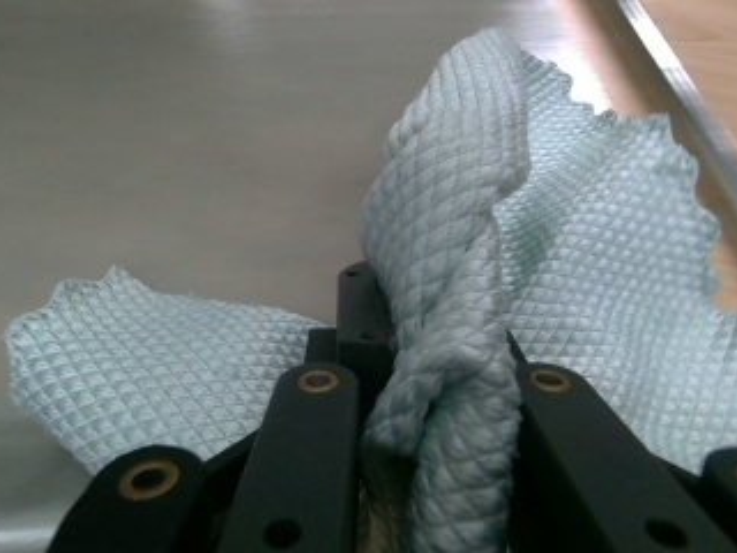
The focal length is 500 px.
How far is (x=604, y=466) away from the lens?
5.8 centimetres

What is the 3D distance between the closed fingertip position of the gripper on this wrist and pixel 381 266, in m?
0.03

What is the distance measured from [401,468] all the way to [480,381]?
0.059ft

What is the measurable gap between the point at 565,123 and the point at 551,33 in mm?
66

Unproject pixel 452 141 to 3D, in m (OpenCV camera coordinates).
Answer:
(0.014, -0.022, 0.082)

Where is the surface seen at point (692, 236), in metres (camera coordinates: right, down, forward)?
(0.075, -0.009, 0.116)

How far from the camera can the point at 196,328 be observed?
0.09 meters

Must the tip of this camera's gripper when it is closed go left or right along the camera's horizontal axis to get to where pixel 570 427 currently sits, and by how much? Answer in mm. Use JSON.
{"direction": "right", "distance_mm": 18}

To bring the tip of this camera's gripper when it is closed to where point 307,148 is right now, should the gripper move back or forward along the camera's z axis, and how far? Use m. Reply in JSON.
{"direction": "forward", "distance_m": 0.035}

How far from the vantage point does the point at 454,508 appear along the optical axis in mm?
67

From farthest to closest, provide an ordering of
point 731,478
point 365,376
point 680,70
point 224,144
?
1. point 680,70
2. point 224,144
3. point 365,376
4. point 731,478

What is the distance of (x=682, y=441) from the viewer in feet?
0.30

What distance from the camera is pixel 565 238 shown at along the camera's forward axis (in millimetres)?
111

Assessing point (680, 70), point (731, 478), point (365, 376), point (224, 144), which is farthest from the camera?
point (680, 70)

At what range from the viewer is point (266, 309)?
9.8cm

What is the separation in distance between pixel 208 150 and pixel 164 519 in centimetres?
11.4

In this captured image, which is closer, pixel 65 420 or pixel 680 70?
pixel 65 420

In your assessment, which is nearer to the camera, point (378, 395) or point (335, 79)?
point (378, 395)

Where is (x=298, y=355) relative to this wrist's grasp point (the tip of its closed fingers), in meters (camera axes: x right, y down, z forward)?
(-0.021, 0.008, -0.019)

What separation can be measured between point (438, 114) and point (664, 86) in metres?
0.14

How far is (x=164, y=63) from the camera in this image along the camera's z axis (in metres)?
0.16

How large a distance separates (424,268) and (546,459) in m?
0.03

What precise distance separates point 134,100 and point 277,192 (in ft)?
0.19

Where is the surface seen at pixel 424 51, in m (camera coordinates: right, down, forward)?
(0.020, -0.079, 0.175)

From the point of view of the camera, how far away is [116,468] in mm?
60

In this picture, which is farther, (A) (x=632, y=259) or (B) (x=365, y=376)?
(A) (x=632, y=259)

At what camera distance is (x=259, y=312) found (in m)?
0.10
